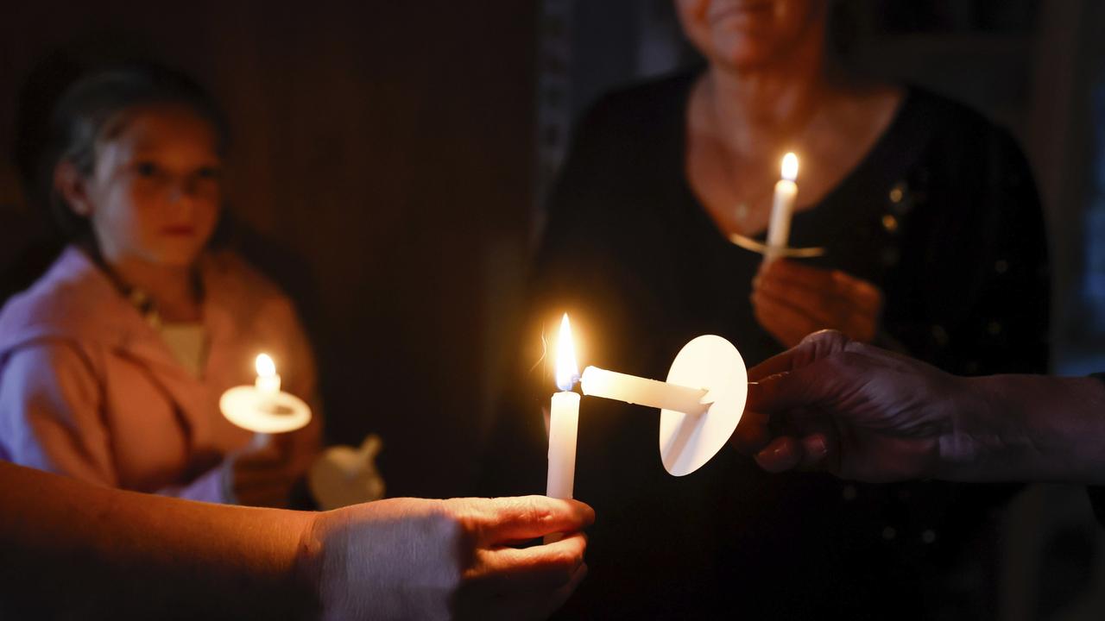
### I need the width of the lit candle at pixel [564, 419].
1.6 cm.

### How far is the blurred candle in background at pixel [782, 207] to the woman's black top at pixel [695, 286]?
23.2 cm.

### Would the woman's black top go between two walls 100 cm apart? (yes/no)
Yes.

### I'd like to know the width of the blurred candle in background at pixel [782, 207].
1.8 cm.

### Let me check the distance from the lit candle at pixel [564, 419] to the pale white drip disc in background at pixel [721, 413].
10.1 cm.

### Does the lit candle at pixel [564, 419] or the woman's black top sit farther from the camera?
The woman's black top.

